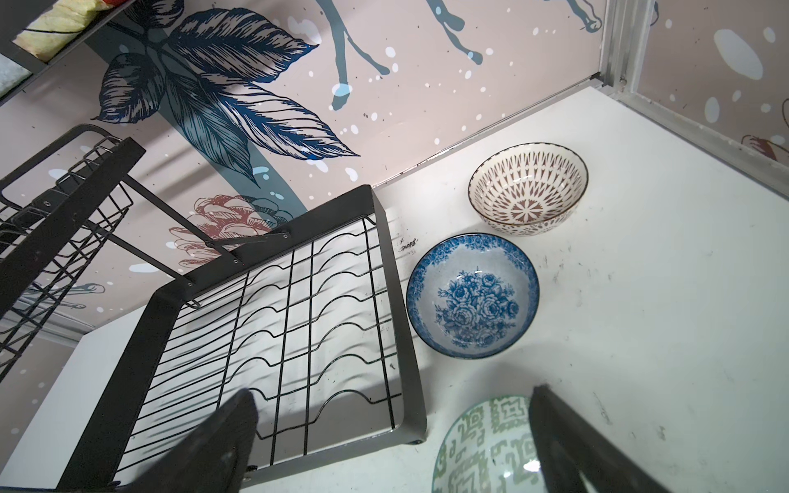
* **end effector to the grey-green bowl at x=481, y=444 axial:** 61 millimeters
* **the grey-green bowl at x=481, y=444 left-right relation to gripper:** Right
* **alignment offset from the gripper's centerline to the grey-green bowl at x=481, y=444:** 69 millimeters to the right; 137 millimeters down
